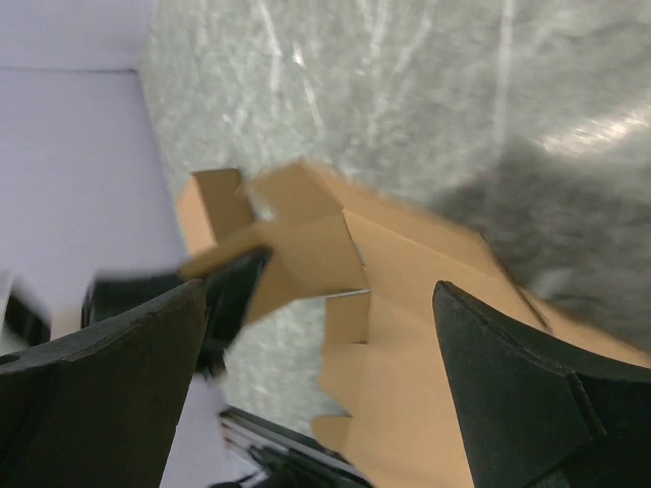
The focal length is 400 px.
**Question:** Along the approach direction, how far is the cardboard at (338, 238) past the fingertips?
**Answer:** 9.9 cm forward.

